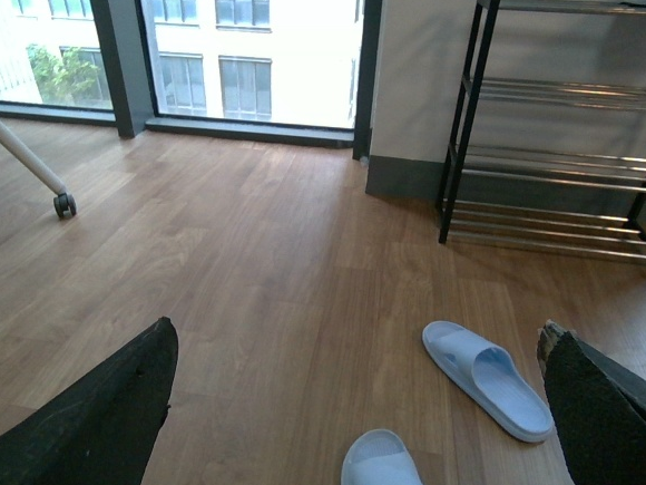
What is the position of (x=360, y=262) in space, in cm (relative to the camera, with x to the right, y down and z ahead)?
(8.3, 4.5, 99.9)

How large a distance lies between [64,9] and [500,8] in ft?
5.491

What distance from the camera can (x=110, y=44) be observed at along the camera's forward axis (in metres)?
1.494

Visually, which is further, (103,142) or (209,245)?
(103,142)

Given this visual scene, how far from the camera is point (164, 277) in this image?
3.070ft

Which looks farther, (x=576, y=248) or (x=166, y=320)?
(x=576, y=248)

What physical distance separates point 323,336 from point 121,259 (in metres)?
0.504

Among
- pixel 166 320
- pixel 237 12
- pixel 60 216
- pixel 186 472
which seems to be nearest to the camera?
pixel 166 320

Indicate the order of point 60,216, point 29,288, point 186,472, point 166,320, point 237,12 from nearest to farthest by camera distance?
point 166,320
point 186,472
point 29,288
point 60,216
point 237,12

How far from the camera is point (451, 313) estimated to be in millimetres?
866

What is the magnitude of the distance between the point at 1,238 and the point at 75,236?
172mm

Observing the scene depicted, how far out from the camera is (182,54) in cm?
169.1

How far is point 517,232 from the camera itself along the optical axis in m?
1.124

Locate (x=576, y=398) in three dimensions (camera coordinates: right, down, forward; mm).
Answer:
(49, 30, 86)

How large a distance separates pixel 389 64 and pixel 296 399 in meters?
0.812

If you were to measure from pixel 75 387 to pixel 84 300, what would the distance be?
35.74 inches

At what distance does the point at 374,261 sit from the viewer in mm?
1005

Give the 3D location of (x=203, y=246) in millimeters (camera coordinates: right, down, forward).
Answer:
(-280, 10, 1034)

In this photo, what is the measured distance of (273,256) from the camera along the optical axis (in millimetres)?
1011

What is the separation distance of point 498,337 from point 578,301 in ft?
0.729

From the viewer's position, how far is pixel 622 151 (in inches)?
43.08

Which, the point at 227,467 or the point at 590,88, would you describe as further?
the point at 590,88

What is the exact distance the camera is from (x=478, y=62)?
856 millimetres
